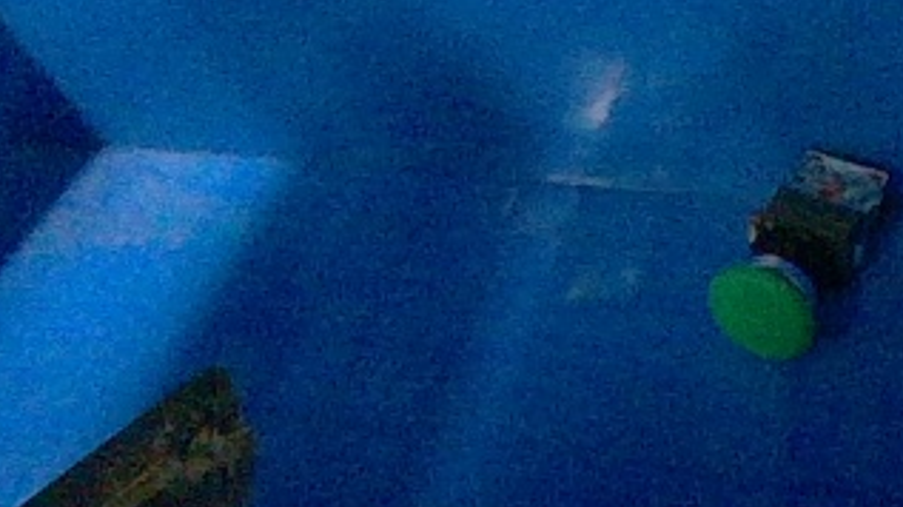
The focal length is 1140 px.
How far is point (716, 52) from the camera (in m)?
0.38
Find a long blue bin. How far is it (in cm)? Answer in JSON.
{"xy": [445, 66], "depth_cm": 41.3}
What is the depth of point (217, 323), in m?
0.41
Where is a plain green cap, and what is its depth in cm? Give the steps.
Pixel: (761, 309)
Opposite edges: (717, 280), (809, 341)
Size in the image = sqrt((809 - 717)^2 + (341 - 280)^2) = 110 px
True size ≈ 3.4 cm
Distance from the camera = focal length * true size / size in the image = 1140 * 3.4 / 110 = 35.2 cm
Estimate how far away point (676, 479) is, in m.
0.34
